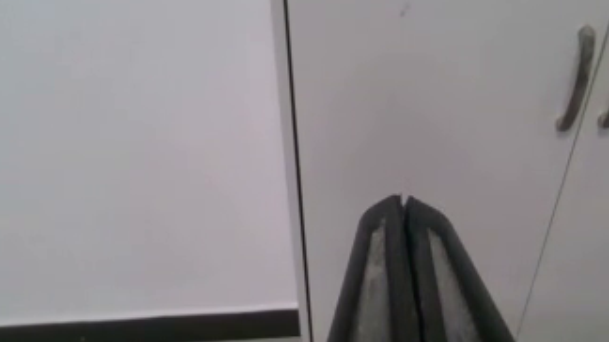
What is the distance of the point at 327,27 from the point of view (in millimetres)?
423

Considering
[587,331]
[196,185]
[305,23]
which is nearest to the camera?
[305,23]

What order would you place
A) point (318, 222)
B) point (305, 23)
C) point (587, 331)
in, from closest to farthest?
1. point (305, 23)
2. point (318, 222)
3. point (587, 331)

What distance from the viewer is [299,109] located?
18.09 inches

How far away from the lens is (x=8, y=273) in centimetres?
94.8

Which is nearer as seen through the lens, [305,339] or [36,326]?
[305,339]

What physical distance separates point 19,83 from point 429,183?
505mm

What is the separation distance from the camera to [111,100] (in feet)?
2.523

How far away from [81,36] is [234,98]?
0.178 m

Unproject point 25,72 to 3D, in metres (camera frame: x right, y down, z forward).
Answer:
(-0.317, -0.109, 0.744)

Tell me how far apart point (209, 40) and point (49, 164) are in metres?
0.279

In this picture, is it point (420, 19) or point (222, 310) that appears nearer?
point (420, 19)

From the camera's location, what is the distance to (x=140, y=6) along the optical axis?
69.9cm

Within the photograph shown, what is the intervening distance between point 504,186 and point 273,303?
57.2cm

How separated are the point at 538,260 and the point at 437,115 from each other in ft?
0.714

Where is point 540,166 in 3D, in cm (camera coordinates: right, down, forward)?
(20.1, -0.4, 51.6)

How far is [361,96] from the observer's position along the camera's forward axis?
1.503 feet

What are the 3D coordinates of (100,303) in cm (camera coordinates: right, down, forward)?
(-32.6, 21.4, 99.4)

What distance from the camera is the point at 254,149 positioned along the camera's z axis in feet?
2.688

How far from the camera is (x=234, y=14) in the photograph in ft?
2.314

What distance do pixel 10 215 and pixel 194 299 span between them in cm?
29.6

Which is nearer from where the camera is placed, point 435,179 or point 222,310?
point 435,179

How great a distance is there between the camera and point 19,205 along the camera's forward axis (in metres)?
0.864
